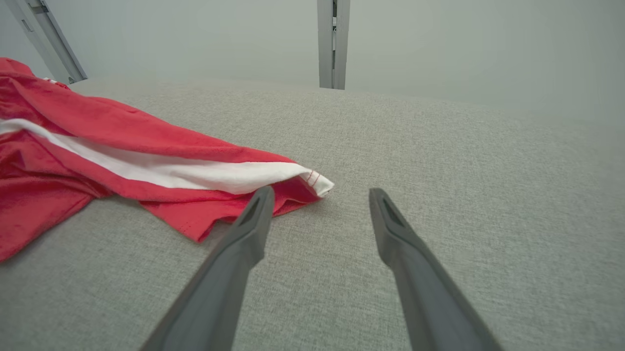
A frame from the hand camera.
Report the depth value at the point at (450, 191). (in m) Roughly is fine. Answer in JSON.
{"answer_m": 0.20}
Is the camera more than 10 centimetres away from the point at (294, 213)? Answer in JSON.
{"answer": true}
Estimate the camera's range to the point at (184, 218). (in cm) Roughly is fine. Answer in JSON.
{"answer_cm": 18}
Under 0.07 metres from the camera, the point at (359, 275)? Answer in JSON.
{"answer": false}
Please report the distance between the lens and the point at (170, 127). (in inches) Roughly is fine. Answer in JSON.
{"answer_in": 8}
